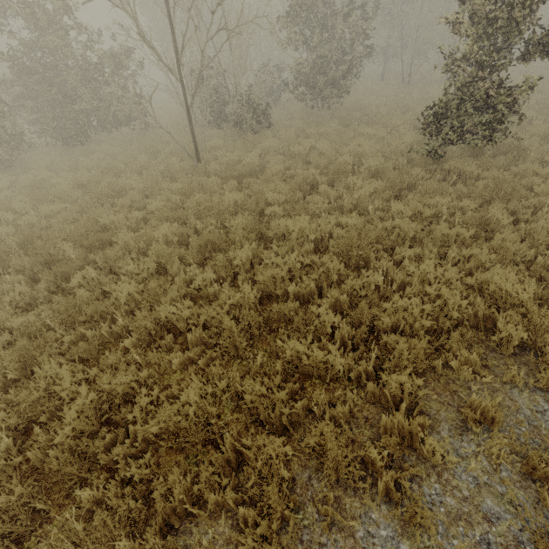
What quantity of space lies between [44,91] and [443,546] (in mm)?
17912

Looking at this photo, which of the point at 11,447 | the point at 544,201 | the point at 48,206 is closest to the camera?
the point at 11,447

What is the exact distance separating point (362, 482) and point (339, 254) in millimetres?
3613

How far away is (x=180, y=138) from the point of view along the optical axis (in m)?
13.9

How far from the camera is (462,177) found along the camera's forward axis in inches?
303

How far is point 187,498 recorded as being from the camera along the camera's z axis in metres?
2.76

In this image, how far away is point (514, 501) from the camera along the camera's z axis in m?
2.49

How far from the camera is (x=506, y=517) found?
7.92 feet

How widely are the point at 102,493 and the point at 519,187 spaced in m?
9.41

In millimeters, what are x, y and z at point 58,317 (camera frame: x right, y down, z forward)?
(-3551, 709, 4587)

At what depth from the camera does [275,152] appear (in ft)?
35.5

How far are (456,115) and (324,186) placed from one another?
377cm

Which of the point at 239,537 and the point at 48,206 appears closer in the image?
the point at 239,537

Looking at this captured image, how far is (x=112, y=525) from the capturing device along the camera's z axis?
8.20 ft

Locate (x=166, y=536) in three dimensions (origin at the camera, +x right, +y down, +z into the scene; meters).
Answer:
(-1.01, 2.46, 2.61)

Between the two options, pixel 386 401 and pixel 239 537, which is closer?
pixel 239 537

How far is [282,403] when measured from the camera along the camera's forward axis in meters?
3.43

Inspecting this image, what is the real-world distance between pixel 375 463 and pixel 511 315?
117 inches

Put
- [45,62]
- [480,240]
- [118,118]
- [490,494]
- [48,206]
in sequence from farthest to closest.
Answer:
1. [118,118]
2. [45,62]
3. [48,206]
4. [480,240]
5. [490,494]

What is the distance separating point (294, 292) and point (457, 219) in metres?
3.80

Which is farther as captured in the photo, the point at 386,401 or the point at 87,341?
the point at 87,341

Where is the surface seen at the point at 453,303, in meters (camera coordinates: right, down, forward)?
(2.54, 0.41, 3.95)

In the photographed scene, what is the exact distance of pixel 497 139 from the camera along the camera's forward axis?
764 centimetres
